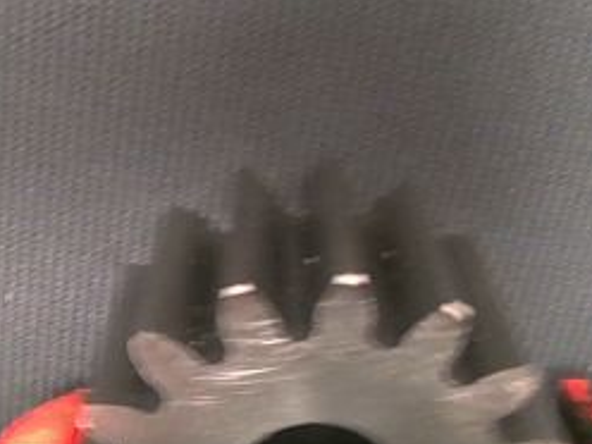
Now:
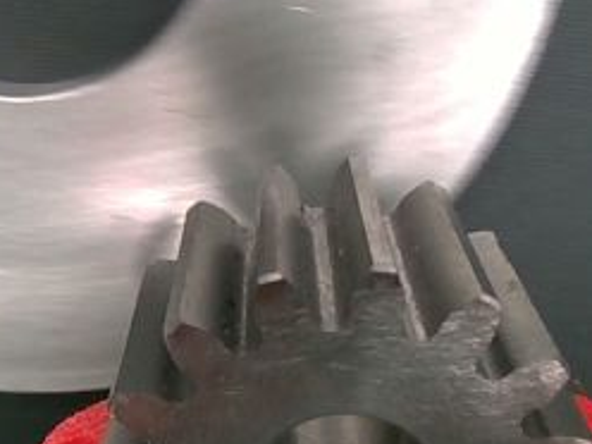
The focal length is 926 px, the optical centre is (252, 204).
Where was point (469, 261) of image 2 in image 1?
on the gripper
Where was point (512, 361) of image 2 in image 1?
on the gripper
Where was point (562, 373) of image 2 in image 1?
on the gripper
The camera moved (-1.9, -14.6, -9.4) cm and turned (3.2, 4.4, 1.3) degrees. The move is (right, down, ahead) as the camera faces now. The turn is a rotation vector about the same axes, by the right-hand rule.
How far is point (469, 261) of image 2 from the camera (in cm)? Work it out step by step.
Same point in image 1: it moves with the camera, so can't triangulate
Depth by eye ≈ 7.7 cm
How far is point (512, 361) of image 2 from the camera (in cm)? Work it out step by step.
Same point in image 1: it moves with the camera, so can't triangulate
Depth by eye ≈ 7.4 cm
